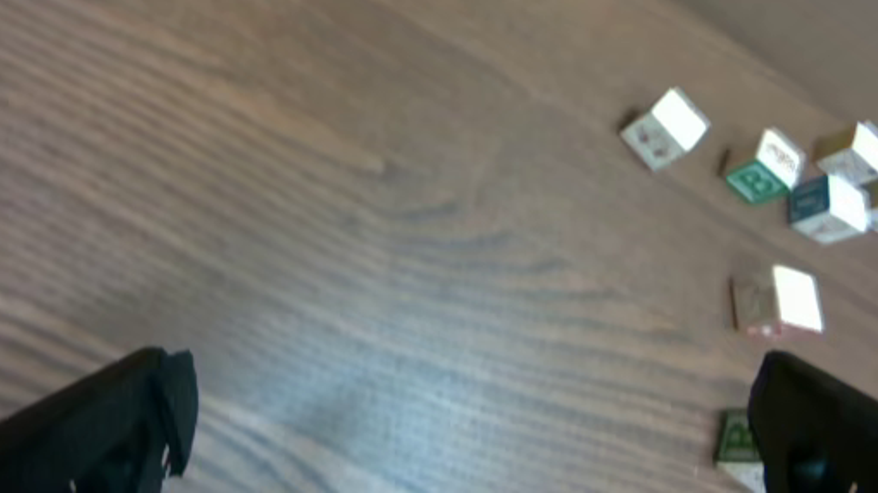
Query: Not the length, the width: how wide is the green-marked cube near (763, 168)? Report lengths in cm.
Result: 4.5 cm
Query: From this photo, how wide is the pale wooden cube near (663, 137)? Report lengths in cm.
Result: 4.2 cm
Query: Where along the depth axis is the pale wooden cube near (663, 137), counting from the camera? Report lengths in cm.
Result: 31.9 cm
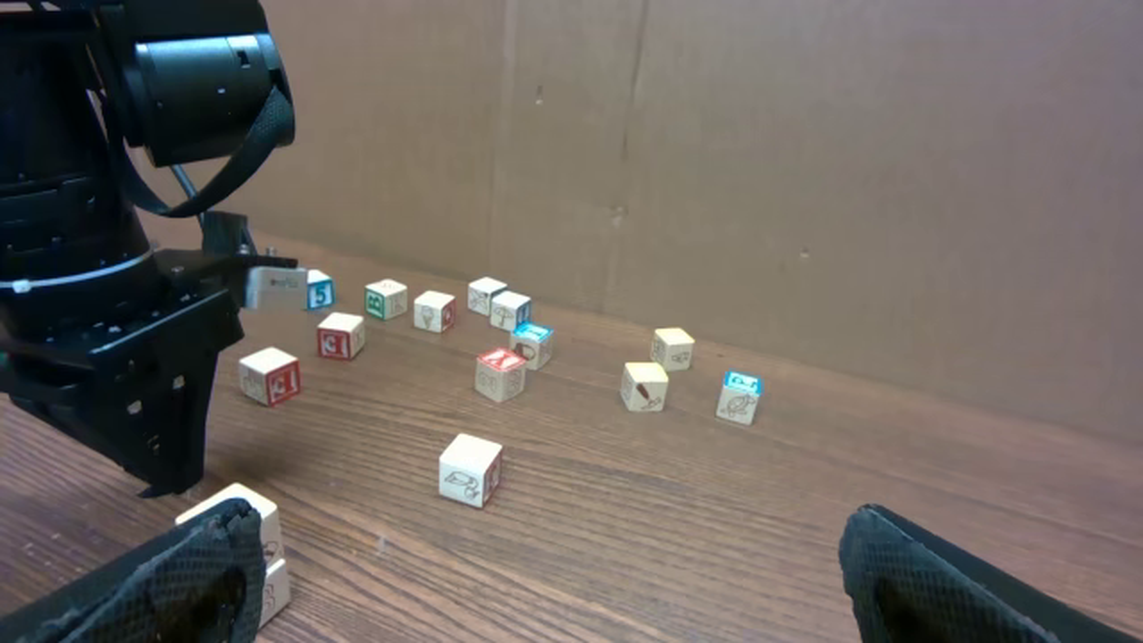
Query: Where along the depth axis is the pale wooden cube near (470, 458), counting from the camera? Report lengths in cm.
Result: 35.8 cm
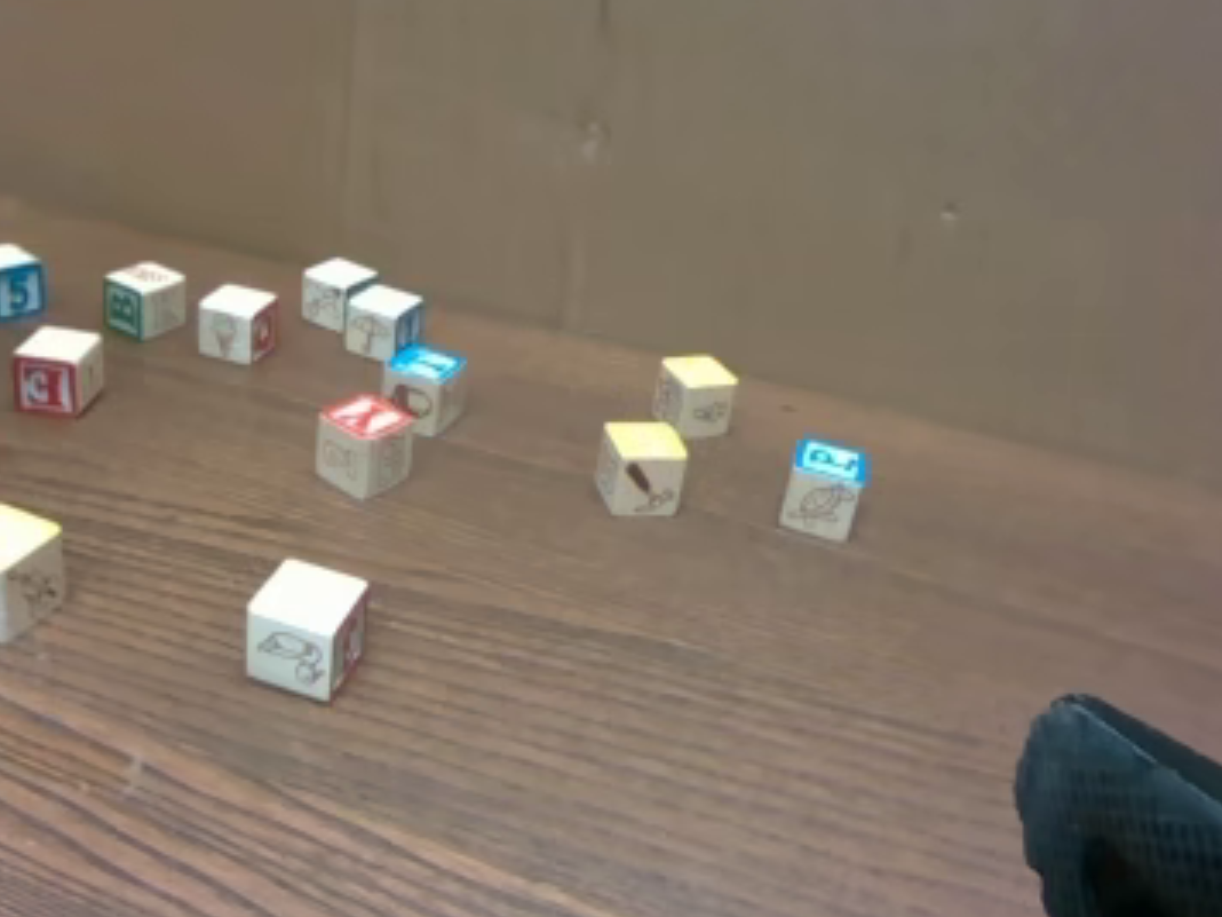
Query: Where along the depth axis is the red-marked cube near (369, 427), counting from the camera? Report lengths in cm.
Result: 46.3 cm
